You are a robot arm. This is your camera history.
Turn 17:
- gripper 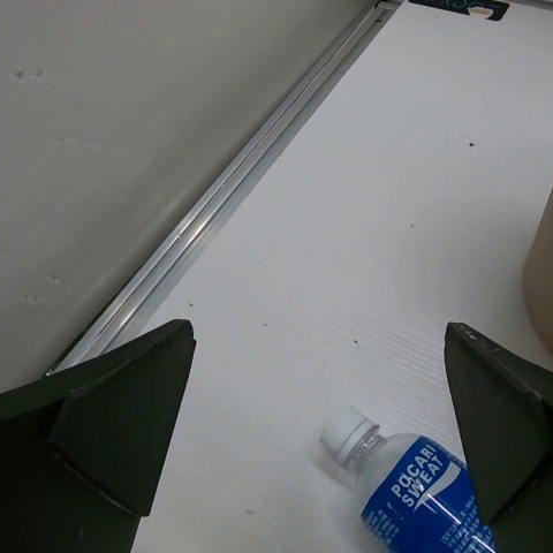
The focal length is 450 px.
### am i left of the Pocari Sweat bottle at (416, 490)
yep

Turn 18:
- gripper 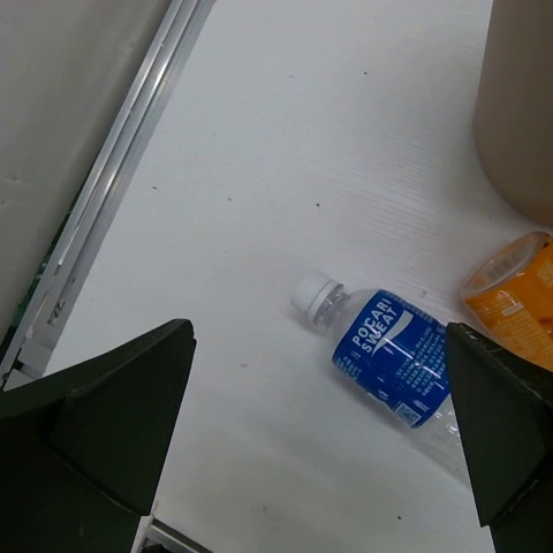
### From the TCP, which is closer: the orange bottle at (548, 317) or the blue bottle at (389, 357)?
Measured against the orange bottle at (548, 317) and the blue bottle at (389, 357), the gripper tips sit closer to the blue bottle.

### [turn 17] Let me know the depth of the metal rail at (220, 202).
Looking through the camera, the metal rail at (220, 202) is about 0.437 m away.

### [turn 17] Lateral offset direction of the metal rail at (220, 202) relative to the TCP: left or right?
With the gripper as reference, the metal rail at (220, 202) sits to the left.

